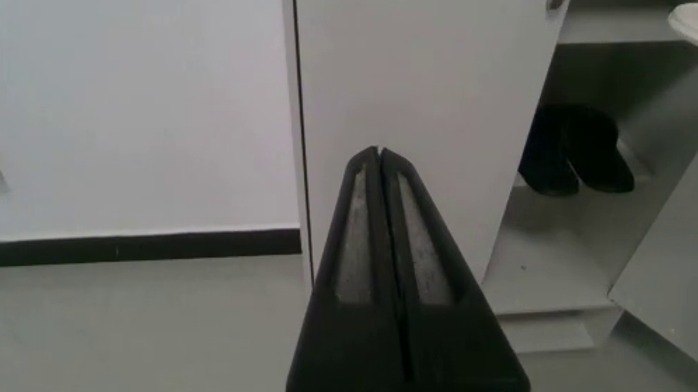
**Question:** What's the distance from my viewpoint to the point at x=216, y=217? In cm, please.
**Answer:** About 89.1 centimeters.

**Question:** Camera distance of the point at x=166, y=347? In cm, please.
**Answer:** About 82.0 centimeters.

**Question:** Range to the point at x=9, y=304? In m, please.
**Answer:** About 0.875 meters.

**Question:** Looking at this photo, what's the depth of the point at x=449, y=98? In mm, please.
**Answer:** About 451 millimeters.

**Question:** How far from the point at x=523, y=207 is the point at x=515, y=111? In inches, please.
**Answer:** About 17.6 inches.

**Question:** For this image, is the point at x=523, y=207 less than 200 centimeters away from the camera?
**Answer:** Yes.

